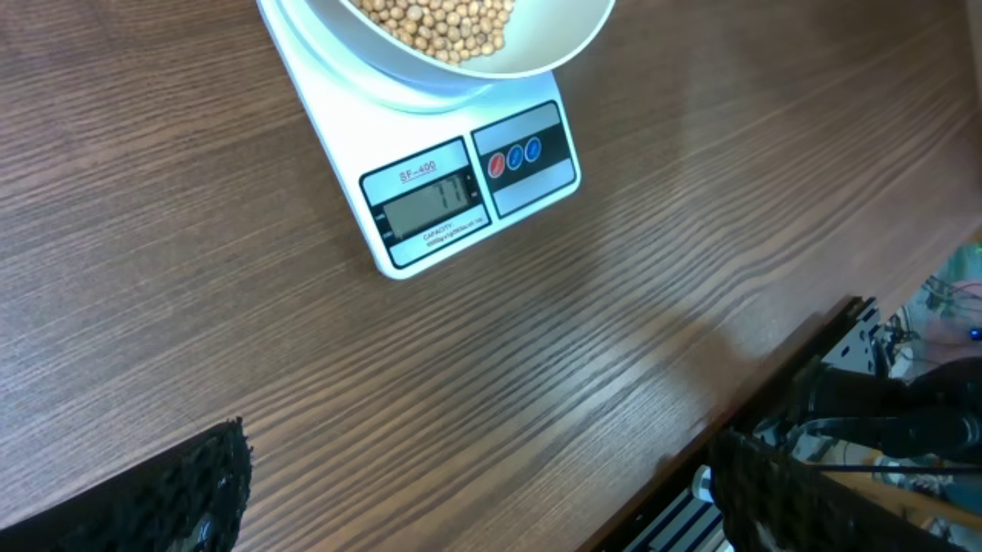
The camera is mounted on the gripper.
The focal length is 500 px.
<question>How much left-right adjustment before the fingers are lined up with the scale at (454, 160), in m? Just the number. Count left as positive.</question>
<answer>0.021</answer>
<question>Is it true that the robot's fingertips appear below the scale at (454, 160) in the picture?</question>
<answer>yes</answer>
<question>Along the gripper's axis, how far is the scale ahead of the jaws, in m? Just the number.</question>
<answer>0.214</answer>
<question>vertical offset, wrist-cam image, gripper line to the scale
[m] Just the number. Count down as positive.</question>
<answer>-0.007</answer>
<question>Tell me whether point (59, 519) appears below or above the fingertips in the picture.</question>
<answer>below</answer>
